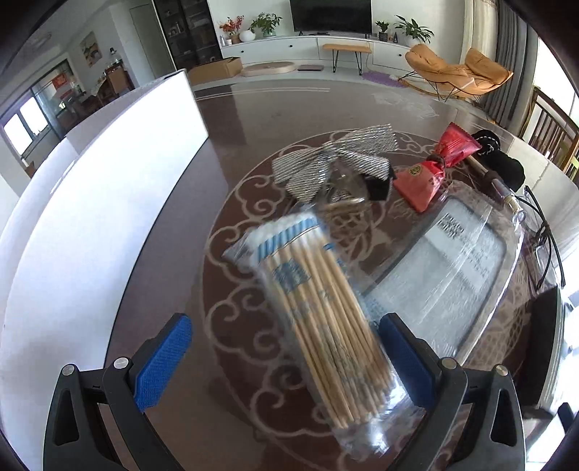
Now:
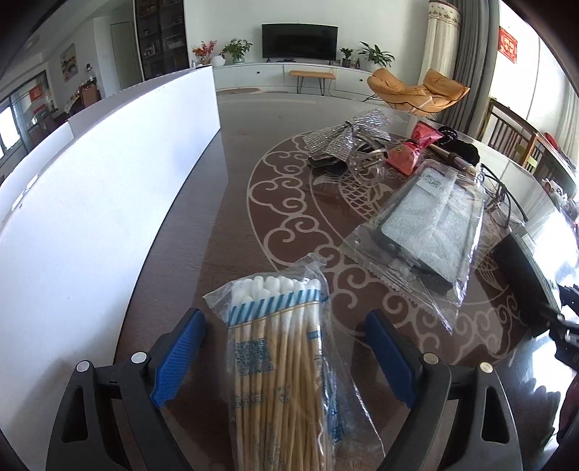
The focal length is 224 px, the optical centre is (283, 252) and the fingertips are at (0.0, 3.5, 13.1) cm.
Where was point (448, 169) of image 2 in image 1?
[479, 201]
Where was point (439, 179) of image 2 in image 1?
[462, 221]
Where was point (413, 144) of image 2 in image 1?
[435, 164]
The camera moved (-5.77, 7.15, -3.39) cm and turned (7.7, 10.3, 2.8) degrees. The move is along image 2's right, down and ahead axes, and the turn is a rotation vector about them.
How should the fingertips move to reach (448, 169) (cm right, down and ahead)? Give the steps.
Same point in image 1: (479, 201)
Lens distortion: too large to triangulate
Estimated depth ≈ 21.0 cm
Right of the camera ≈ 20.7 cm
Down from the camera ≈ -10.3 cm
From the fingertips = (right, down, depth) − fingertips = (20.7, -10.3, 21.0) − (0.0, 3.5, 13.1) = (20.7, -13.8, 7.9) cm
Between the fingers? no
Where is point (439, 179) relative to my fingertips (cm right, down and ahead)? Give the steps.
Same point in image 1: (462, 221)
Lens distortion: too large to triangulate
Estimated depth ≈ 19.8 cm
Right of the camera ≈ 17.6 cm
Down from the camera ≈ -8.2 cm
From the fingertips = (right, down, depth) − fingertips = (17.6, -8.2, 19.8) − (0.0, 3.5, 13.1) = (17.6, -11.7, 6.7) cm
Between the fingers? no
